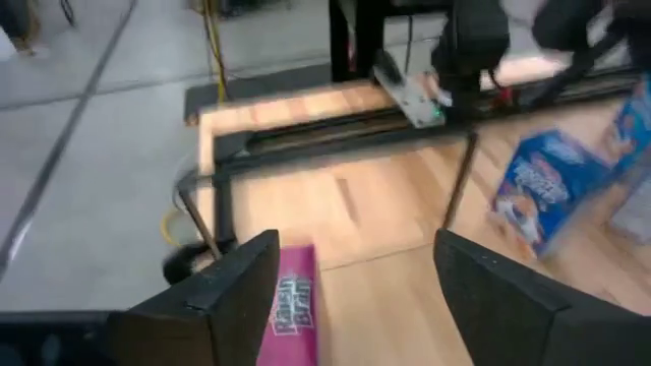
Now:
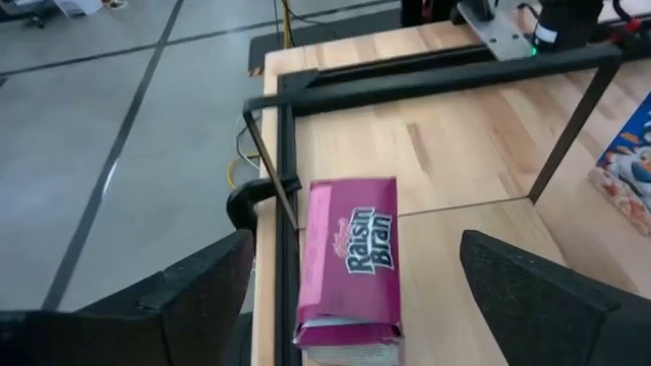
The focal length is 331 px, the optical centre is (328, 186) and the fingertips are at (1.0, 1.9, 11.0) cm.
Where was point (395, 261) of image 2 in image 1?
[314, 320]
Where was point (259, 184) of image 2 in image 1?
[195, 248]
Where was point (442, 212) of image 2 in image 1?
[366, 262]
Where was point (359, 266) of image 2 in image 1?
[284, 329]
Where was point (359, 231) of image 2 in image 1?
[284, 297]
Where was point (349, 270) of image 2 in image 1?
[275, 333]
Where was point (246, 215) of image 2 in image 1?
[183, 274]
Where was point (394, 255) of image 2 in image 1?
[314, 314]
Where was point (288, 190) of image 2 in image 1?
[224, 251]
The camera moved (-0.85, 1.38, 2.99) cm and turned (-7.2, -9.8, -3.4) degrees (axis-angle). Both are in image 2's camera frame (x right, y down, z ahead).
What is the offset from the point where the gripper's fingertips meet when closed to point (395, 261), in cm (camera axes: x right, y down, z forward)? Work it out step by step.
In image 1: (314, 320)
Lens distortion: small
Without the rotation = (314, 320) rotated by (7.2, 9.8, 3.4) degrees = (364, 275)
Parallax in x = 364 - 395 = -31 px
Pixels from centre = 364 - 328 = 36 px
Depth = (focal length * move right - pixels from centre * move ahead) / parallax = (331 * (-0.85) - 36 * 2.99) / (-31) = (-281.35 - 107.64) / (-31) = -388.99 / (-31) = 12.5 cm
Right of the camera = (x - centre x) * depth / focal length = (395 - 328) * 12.5 / 331 = 2.5 cm
Down from the camera = (y - centre y) * depth / focal length = (261 - 186) * 12.5 / 331 = 2.8 cm
From the fingertips = (right, down, depth) - fingertips = (2.5, 2.8, 12.5) - (1.0, 1.9, 11.0) = (1.5, 0.9, 1.5) cm
Between the fingers? maybe
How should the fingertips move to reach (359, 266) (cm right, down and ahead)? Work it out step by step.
In image 1: (284, 329)
Lens distortion: small
Without the rotation = (284, 329) rotated by (7.2, 9.8, 3.4) degrees = (335, 280)
Parallax in x = 335 - 359 = -24 px
Pixels from centre = 335 - 328 = 7 px
Depth = (focal length * move right - pixels from centre * move ahead) / parallax = (331 * (-0.85) - 7 * 2.99) / (-24) = (-281.35 - 20.93) / (-24) = -302.28 / (-24) = 12.6 cm
Right of the camera = (x - centre x) * depth / focal length = (359 - 328) * 12.6 / 331 = 1.2 cm
Down from the camera = (y - centre y) * depth / focal length = (266 - 186) * 12.6 / 331 = 3.0 cm
From the fingertips = (right, down, depth) - fingertips = (1.2, 3.0, 12.6) - (1.0, 1.9, 11.0) = (0.2, 1.1, 1.6) cm
Between the fingers? maybe
